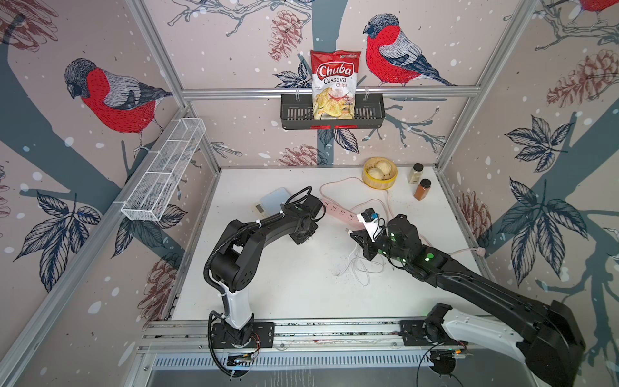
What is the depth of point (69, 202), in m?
0.544
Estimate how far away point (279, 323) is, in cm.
78.2
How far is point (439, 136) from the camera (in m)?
1.180
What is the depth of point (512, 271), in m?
0.829
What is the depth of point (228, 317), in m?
0.612
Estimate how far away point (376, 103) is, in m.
0.948
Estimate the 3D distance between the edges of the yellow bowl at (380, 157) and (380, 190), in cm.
17.8
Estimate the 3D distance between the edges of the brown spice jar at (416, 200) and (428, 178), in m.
0.114
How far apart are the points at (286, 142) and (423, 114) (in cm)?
65.7
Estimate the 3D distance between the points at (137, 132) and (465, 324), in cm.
109.2
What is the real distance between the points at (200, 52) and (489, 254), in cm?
135.4
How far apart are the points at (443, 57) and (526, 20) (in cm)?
23.8
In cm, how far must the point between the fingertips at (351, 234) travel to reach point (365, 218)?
12.5
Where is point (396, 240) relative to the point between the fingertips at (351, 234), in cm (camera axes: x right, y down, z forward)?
8.9, -2.1, -17.6
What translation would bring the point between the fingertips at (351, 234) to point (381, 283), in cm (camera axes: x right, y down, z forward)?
12.4, 19.7, 8.6
